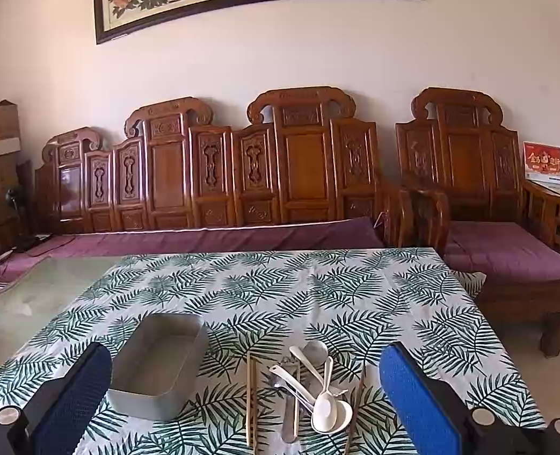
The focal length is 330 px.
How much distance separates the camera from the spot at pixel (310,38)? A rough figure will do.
145 centimeters
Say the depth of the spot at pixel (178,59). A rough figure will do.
155 centimeters
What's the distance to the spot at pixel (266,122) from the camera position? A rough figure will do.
156 centimeters
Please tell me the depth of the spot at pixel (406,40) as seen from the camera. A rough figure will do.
139 centimeters
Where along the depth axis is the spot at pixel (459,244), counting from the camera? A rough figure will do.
111 centimeters
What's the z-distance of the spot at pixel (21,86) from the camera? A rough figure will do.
165 centimeters
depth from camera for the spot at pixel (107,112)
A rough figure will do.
166 centimeters
